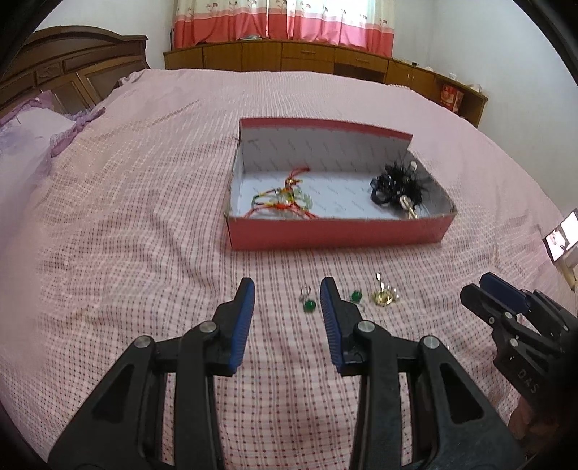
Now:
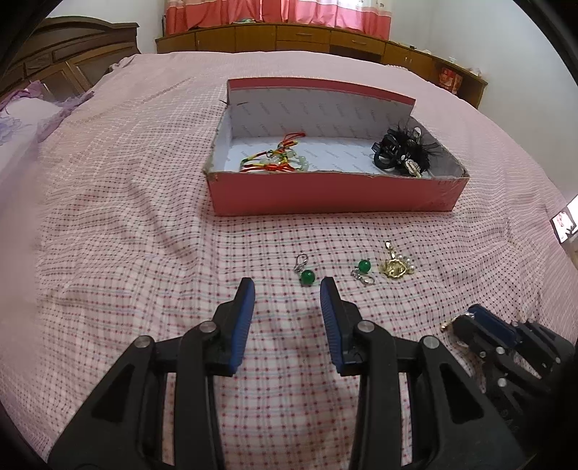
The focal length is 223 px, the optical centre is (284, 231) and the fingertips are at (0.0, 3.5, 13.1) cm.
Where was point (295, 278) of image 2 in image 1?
[300, 305]
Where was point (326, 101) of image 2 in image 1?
[329, 139]
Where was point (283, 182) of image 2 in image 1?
[290, 225]
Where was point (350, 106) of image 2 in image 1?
[351, 143]
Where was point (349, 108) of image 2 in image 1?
[350, 145]
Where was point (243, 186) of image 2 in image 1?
[257, 228]
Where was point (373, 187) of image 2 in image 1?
[368, 229]
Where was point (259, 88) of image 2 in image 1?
[269, 126]
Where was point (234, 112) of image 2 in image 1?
[246, 148]
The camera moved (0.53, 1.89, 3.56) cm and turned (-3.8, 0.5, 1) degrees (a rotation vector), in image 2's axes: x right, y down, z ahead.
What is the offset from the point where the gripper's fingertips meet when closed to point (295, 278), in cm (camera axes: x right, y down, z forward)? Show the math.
Match in image 1: (300, 305)
Lens distortion: too large to triangulate
Estimated depth ≈ 15.1 cm
Right of the camera = (x - centre x) · depth / focal length = (295 - 284) · 15.1 / 223 = 0.7 cm
Down from the camera = (y - centre y) · depth / focal length = (278 - 231) · 15.1 / 223 = 3.2 cm
From the fingertips = (right, down, depth) - fingertips = (0.7, 3.2, 15.1) - (0.0, 3.5, 13.1) = (0.7, -0.3, 2.0) cm
Would the fingertips close on that exact spot? no
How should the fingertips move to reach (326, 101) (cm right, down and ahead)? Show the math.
Match in image 1: (329, 139)
Lens distortion: too large to triangulate
Estimated depth ≈ 26.3 cm
Right of the camera ≈ 5.7 cm
Down from the camera ≈ -17.7 cm
From the fingertips = (right, down, depth) - fingertips = (5.7, -17.7, 26.3) - (0.0, 3.5, 13.1) = (5.7, -21.2, 13.2) cm
Would the fingertips close on that exact spot? no
